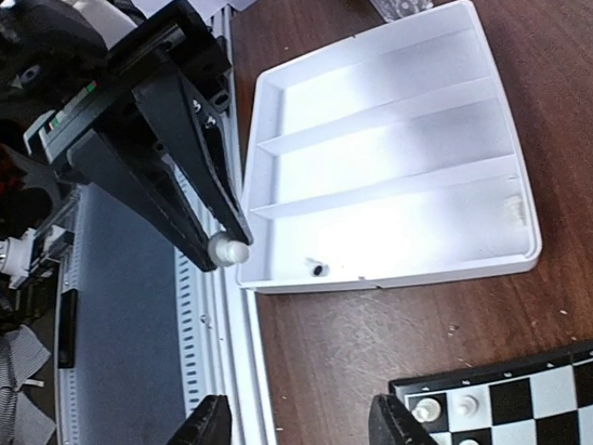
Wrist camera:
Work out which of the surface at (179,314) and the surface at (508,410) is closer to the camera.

The surface at (508,410).

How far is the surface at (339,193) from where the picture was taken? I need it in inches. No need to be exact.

13 in.

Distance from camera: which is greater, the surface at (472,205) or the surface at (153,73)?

The surface at (472,205).

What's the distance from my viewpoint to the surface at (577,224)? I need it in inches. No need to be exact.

9 in.

